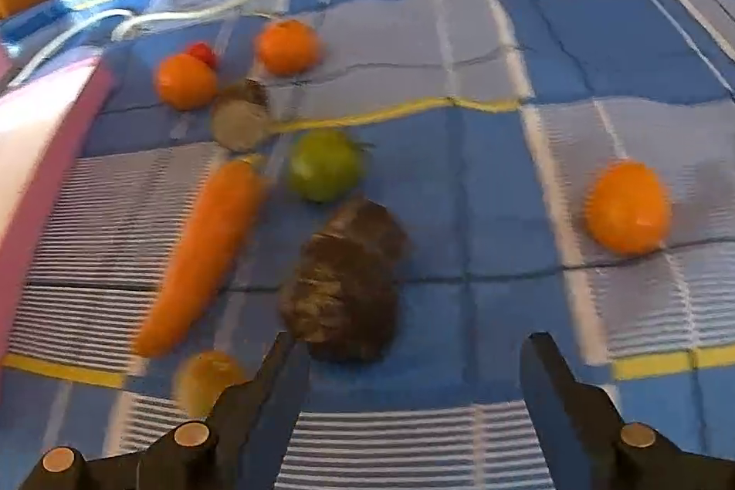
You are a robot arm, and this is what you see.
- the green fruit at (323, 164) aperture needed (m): 0.03
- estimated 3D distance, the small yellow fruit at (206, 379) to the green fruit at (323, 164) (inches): 4
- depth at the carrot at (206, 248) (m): 0.17
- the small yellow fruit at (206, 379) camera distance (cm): 13
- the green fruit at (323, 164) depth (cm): 19
